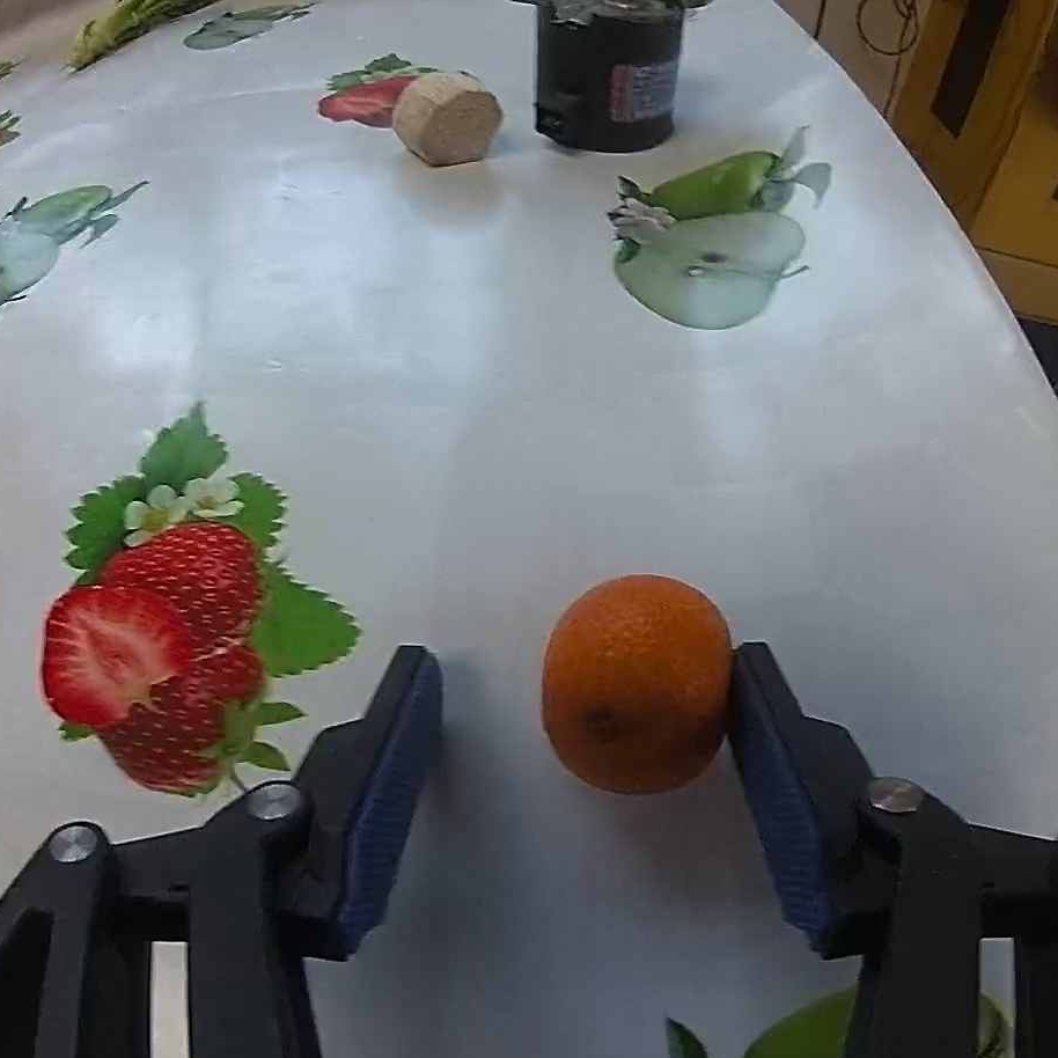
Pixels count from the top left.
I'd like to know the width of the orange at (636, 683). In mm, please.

30 millimeters

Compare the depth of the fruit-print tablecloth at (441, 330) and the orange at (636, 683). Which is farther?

the fruit-print tablecloth

